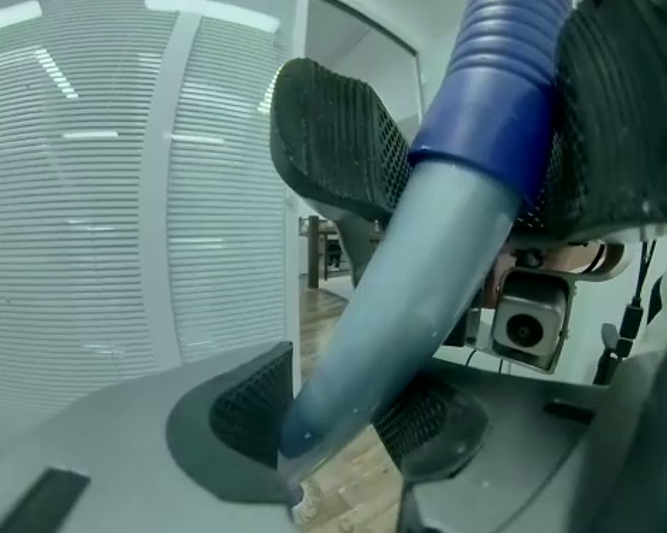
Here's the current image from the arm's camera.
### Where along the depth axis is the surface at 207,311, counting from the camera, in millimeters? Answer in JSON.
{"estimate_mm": 719}

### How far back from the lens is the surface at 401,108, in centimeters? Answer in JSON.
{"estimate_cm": 192}

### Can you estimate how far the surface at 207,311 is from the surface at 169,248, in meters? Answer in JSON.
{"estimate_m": 0.26}

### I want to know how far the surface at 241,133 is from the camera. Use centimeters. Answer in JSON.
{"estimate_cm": 66}

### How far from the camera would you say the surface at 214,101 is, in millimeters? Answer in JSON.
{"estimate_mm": 574}

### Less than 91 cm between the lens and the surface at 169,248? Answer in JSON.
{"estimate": true}

